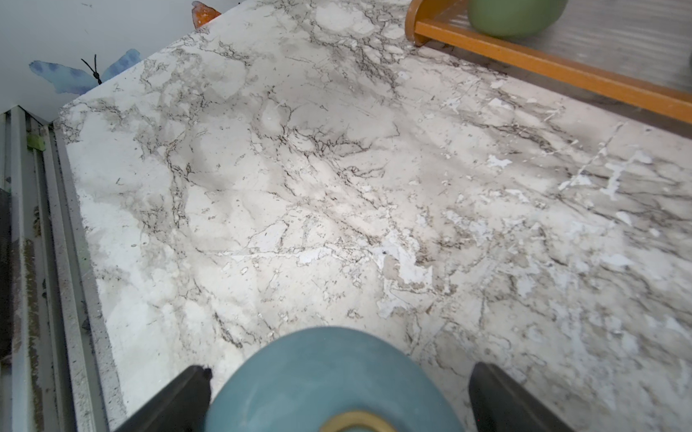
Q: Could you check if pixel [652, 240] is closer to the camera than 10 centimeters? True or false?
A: false
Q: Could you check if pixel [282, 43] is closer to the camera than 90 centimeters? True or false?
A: true
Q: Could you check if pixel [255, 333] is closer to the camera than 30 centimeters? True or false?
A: true
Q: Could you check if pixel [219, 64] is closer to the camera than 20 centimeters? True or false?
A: false
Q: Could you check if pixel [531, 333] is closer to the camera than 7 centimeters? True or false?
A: false
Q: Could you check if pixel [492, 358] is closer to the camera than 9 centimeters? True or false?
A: false
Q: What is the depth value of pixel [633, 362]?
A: Approximately 12.9 centimeters.
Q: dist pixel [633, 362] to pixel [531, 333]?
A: It's about 3.9 centimeters.
